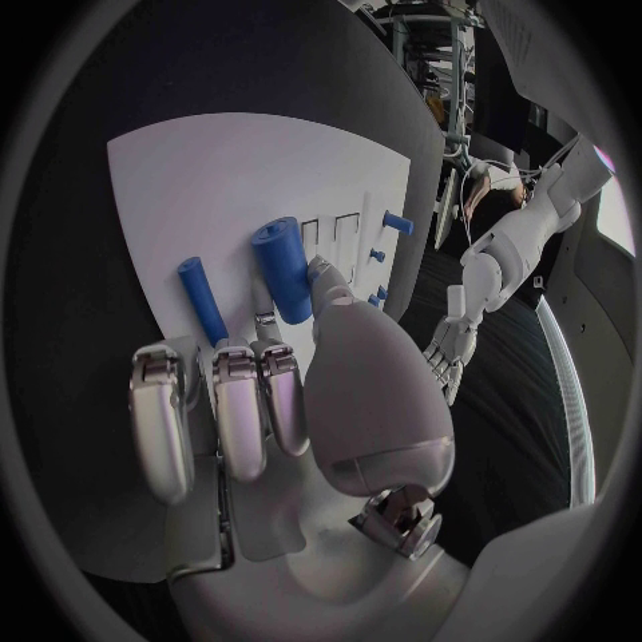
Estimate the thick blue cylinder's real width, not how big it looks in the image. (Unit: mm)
32 mm
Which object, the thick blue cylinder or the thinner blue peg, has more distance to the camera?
the thick blue cylinder
